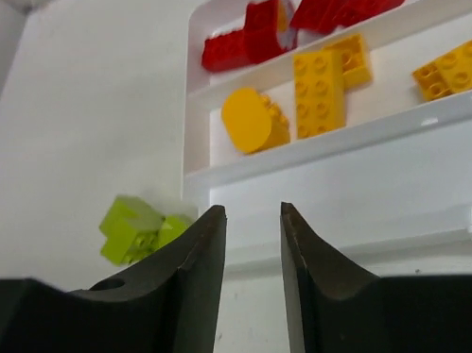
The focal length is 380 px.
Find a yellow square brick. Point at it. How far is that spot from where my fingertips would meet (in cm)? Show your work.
Where the fingertips would meet: at (252, 212), depth ≈ 14.9 cm
Yellow square brick: at (353, 48), depth ≈ 28.3 cm
Ahead = object depth - fingertip depth = 28.3 - 14.9 = 13.4 cm
Right of the fingertips ≈ 7.2 cm
Down from the fingertips ≈ -10.7 cm
Total distance = √(ahead² + right² + down²) = √(13.4² + 7.2² + (-10.7)²) = 18.6 cm
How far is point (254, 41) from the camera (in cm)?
31.2
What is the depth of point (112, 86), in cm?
48.2
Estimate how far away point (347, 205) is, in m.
0.27
